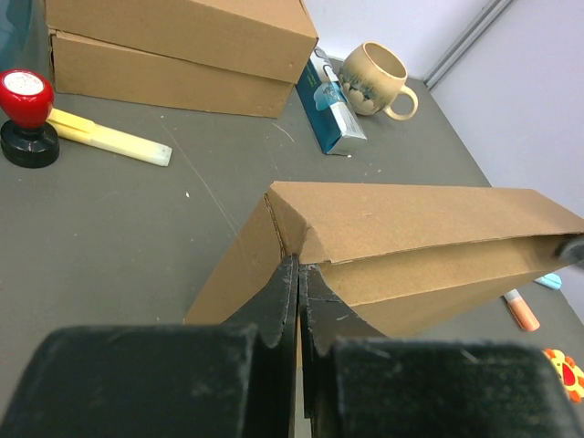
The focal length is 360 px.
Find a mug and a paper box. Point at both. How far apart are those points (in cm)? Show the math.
Mug: pixel (371, 75), depth ≈ 52.3 cm
Paper box: pixel (89, 67), depth ≈ 34.4 cm
Offset across the image ≈ 31.9 cm
Depth offset = 52.3 - 34.4 = 17.9 cm
Distance = sqrt(offset across the image^2 + depth offset^2) = sqrt(31.9^2 + 17.9^2) = 36.6 cm
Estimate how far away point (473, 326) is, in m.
0.450
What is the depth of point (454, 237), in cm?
17.8
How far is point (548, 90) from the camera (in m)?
0.651
